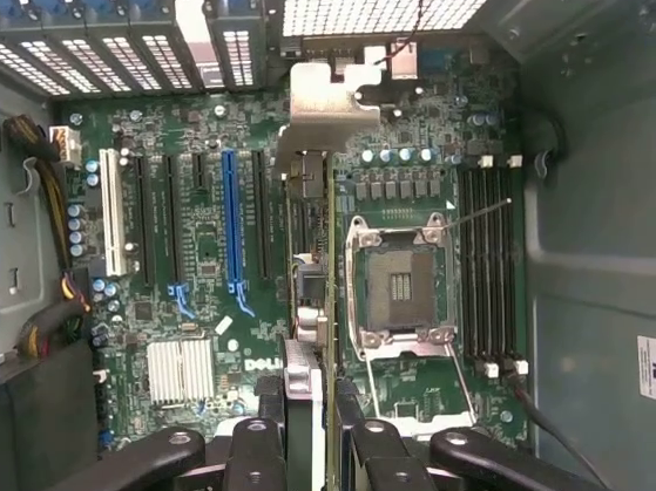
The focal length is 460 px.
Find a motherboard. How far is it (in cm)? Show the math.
Position in the image: (201, 251)
Opposite edges: (88, 270), (521, 244)
Size in the image = √((521 - 88)² + (270 - 244)²) = 434 px
True size ≈ 30.8 cm
Depth = focal length · true size / size in the image = 460 · 30.8 / 434 = 32.6 cm
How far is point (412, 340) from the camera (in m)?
0.323
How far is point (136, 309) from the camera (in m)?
0.324
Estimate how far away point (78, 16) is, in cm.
21.2
